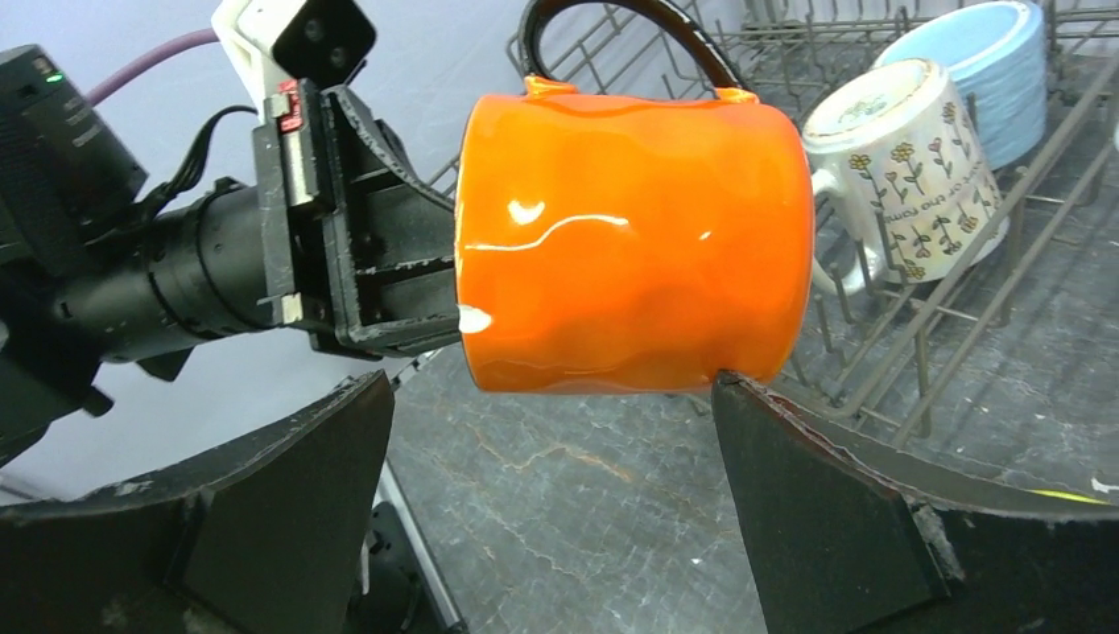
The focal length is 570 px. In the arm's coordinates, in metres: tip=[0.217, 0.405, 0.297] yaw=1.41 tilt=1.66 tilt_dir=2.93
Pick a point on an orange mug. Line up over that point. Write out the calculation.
Orange mug: at (635, 210)
Going straight down, the gripper lands at: (550, 382)
Error right in the picture ~ 0.037 m
Error up in the picture ~ 0.017 m
Picture right, in the arm's axes = (cos(yaw), sin(yaw)) = (cos(1.41), sin(1.41)) = (0.160, 0.987)
Picture up, in the arm's axes = (-sin(yaw), cos(yaw)) = (-0.987, 0.160)
Move = error right * picture right + error up * picture up = 0.037 * (0.160, 0.987) + 0.017 * (-0.987, 0.160) = (-0.011, 0.039) m
Target = tip + move = (0.217, 0.405) + (-0.011, 0.039) = (0.206, 0.444) m
Distance to move = sqrt((-0.011)**2 + 0.039**2) = 0.041 m
Lined up already (within 0.02 m)? 0.041 >= 0.02, so no
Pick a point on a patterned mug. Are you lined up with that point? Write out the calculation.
Patterned mug: at (903, 175)
Going straight down, the gripper lands at: (550, 382)
Error right in the picture ~ 0.157 m
Error up in the picture ~ 0.199 m
Picture right, in the arm's axes = (cos(yaw), sin(yaw)) = (cos(1.41), sin(1.41)) = (0.160, 0.987)
Picture up, in the arm's axes = (-sin(yaw), cos(yaw)) = (-0.987, 0.160)
Move = error right * picture right + error up * picture up = 0.157 * (0.160, 0.987) + 0.199 * (-0.987, 0.160) = (-0.171, 0.187) m
Target = tip + move = (0.217, 0.405) + (-0.171, 0.187) = (0.046, 0.592) m
Distance to move = sqrt((-0.171)**2 + 0.187**2) = 0.253 m
Lined up (within 0.02 m)? 0.253 >= 0.02, so no
